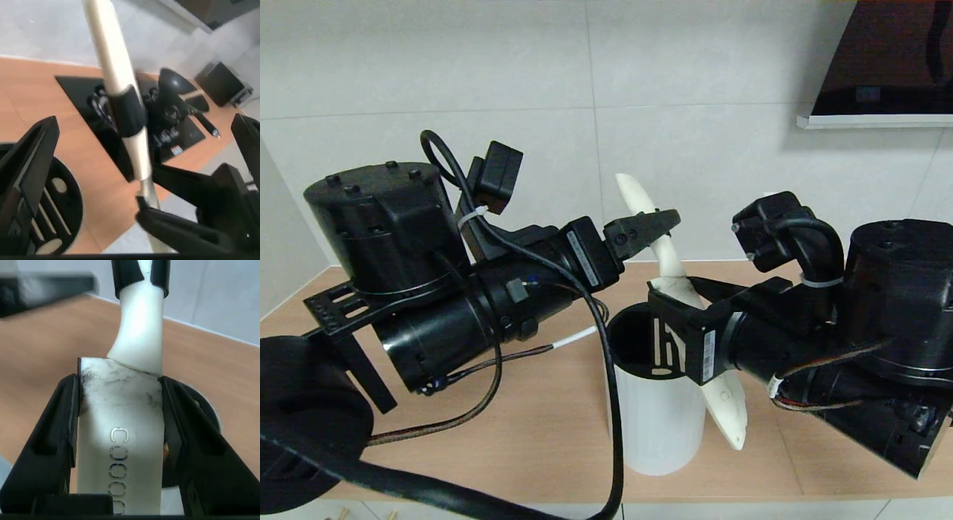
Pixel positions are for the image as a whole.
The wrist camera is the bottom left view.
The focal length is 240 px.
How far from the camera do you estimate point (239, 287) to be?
613 millimetres

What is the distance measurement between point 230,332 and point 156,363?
650mm

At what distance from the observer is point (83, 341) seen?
69.3 cm

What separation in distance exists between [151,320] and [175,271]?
611 mm

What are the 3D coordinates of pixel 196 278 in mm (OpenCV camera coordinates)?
(176, -299, 651)

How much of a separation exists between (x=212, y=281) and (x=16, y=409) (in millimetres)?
588

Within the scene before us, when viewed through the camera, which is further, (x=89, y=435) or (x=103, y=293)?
(x=103, y=293)

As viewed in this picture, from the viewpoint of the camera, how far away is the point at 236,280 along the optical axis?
60.6 cm

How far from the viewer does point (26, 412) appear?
51.7 cm

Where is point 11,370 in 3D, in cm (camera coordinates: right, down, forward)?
(-32.3, -5.3, 61.0)

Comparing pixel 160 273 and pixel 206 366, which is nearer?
pixel 160 273

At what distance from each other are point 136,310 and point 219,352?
1.906 ft

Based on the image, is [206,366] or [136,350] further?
[206,366]

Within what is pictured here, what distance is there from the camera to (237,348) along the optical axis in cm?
66.9

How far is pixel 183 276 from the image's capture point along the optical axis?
0.664 meters

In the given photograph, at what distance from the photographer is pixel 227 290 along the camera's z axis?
63.2cm

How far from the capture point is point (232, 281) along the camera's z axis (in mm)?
612
